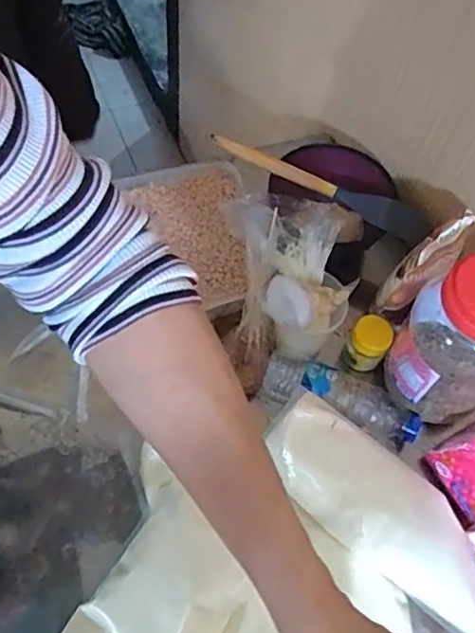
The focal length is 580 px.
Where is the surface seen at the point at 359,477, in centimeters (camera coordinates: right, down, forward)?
(11.5, 15.0, 55.3)

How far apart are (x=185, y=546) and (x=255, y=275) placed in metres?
0.266

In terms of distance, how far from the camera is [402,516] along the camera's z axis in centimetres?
54.6

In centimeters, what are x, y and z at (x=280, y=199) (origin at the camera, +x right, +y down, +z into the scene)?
(5.1, -14.2, 68.3)

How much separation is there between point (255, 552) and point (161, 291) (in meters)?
0.138

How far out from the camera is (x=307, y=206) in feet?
2.202

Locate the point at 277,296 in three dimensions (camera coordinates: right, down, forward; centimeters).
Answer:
(4.1, -2.2, 58.6)

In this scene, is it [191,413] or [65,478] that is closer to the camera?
[191,413]

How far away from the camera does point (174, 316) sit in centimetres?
30.5

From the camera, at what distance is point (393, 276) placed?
600mm

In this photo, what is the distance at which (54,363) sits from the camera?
654 mm

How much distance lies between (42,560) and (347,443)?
31.3 cm

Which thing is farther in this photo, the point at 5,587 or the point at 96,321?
the point at 5,587

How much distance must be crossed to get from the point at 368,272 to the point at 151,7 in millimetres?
1844

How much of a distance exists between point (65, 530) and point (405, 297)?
423 millimetres

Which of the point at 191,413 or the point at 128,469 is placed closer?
the point at 191,413

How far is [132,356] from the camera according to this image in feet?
1.023

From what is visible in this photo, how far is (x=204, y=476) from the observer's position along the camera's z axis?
30.1 centimetres

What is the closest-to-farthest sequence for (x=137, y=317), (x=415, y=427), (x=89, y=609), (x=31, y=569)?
(x=137, y=317), (x=89, y=609), (x=31, y=569), (x=415, y=427)

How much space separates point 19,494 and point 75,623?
144 millimetres

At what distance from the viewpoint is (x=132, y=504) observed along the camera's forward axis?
604mm

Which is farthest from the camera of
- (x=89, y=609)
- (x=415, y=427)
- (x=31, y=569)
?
(x=415, y=427)

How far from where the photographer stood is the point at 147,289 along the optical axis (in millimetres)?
300
